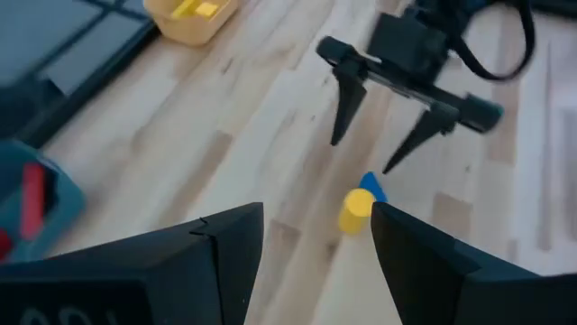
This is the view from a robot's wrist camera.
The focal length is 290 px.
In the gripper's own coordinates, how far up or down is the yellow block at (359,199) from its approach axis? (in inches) down: 3.0 in
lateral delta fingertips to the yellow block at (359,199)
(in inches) right: 2.3 in
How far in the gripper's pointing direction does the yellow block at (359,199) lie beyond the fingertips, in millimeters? 168 mm
